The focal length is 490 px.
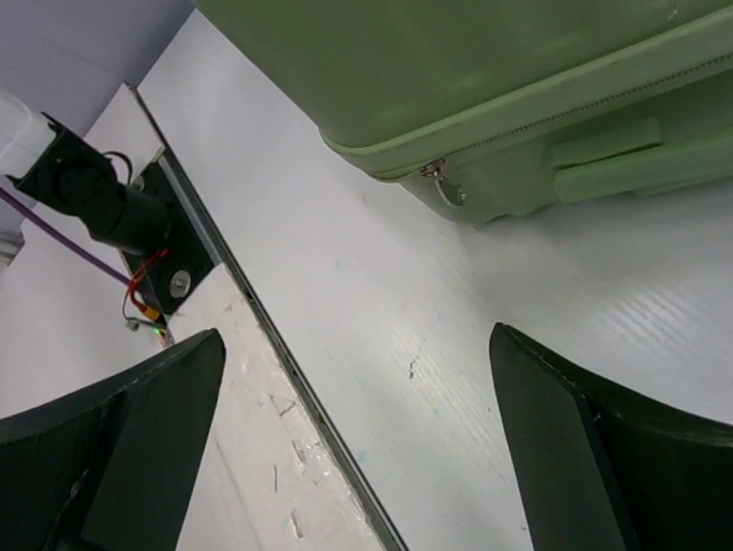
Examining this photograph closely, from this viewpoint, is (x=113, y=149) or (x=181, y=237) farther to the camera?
(x=113, y=149)

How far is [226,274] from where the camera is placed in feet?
1.47

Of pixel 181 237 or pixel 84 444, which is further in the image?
pixel 181 237

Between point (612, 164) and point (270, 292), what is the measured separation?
29.2 centimetres

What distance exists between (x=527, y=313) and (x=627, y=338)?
2.17 inches

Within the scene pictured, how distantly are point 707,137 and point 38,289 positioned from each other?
2.464 ft

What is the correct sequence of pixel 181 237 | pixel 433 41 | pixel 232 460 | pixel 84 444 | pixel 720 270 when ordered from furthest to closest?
pixel 181 237
pixel 232 460
pixel 720 270
pixel 433 41
pixel 84 444

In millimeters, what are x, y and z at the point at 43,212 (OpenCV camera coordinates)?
(-468, -91, 705)

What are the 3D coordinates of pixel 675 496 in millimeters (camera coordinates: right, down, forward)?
(38, 27, 59)

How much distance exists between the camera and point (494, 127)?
17.4 cm

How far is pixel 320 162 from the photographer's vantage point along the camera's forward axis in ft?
1.38

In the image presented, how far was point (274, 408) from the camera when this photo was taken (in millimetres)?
376

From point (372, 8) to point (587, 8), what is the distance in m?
0.06

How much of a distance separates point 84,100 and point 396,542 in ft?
2.25

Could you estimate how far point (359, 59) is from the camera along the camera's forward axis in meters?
0.15

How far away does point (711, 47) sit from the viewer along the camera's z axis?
5.62 inches

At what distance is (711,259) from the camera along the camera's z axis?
9.62 inches

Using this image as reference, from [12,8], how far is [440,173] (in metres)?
0.63

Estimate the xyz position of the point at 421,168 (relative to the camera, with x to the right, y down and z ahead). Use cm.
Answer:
(2.3, -4.5, 20.3)

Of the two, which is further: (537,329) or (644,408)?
(537,329)

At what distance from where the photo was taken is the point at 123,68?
668 mm

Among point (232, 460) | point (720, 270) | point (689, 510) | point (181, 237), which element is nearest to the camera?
point (689, 510)

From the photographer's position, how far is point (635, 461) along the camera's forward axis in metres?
0.07
